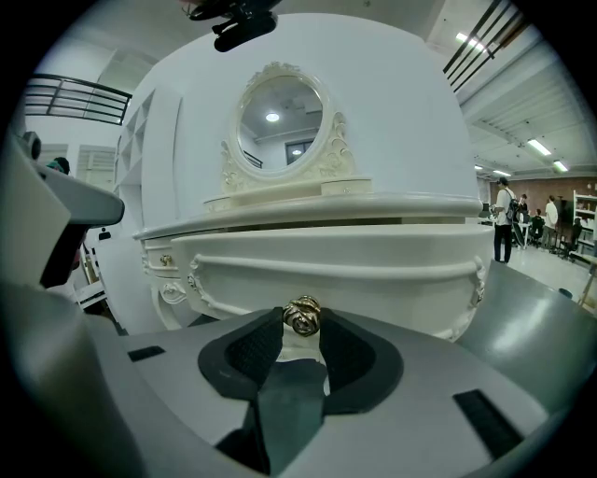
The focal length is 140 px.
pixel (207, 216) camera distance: 23.9 centimetres.
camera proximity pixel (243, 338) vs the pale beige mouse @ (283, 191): No pale beige mouse in this image.
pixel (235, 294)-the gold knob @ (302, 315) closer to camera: The gold knob @ (302, 315).
